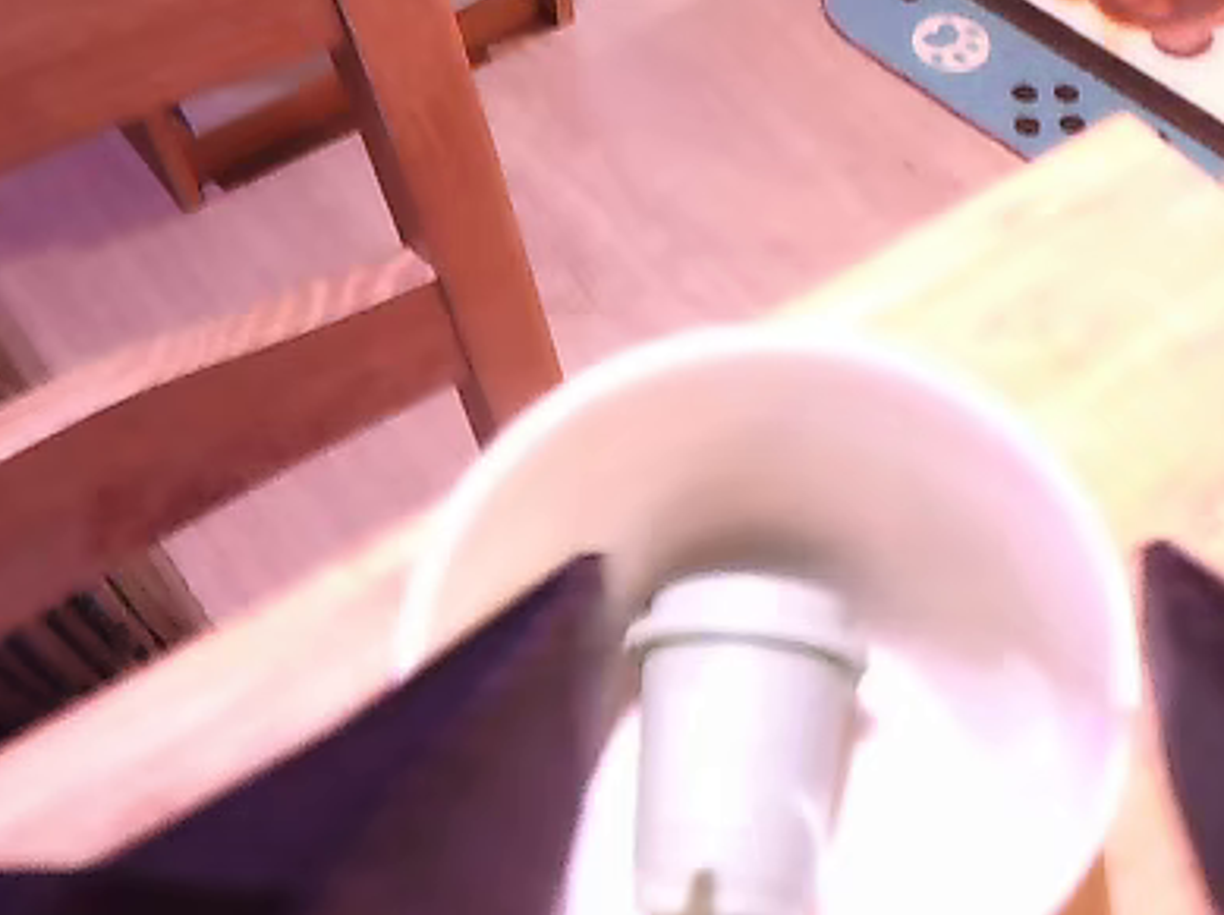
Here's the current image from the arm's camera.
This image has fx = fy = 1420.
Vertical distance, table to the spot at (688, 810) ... 6cm.
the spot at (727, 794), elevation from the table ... 6cm.
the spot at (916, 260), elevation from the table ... 0cm.
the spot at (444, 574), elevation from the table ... 8cm.
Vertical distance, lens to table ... 23cm.
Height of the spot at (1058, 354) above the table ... 0cm.
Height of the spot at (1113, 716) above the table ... 8cm.
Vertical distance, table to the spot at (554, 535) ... 6cm.
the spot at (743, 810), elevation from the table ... 6cm.
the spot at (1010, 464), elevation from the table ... 8cm.
